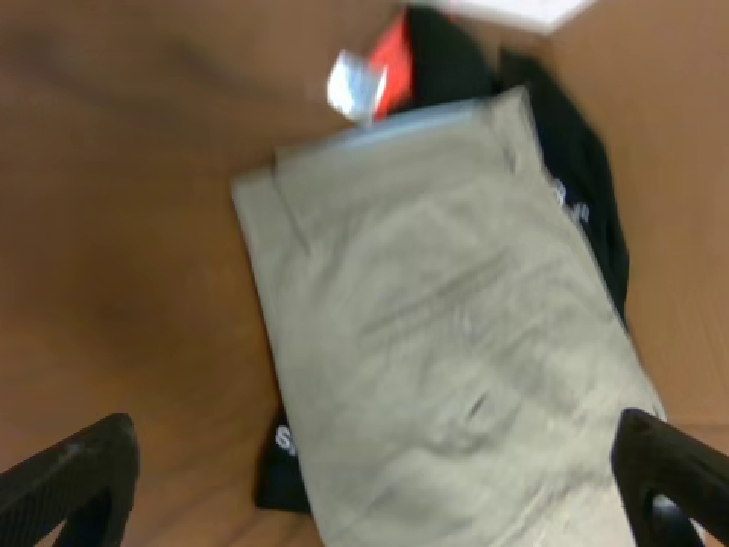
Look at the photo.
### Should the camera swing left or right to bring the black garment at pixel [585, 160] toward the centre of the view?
Right

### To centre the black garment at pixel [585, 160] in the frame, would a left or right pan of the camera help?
Right

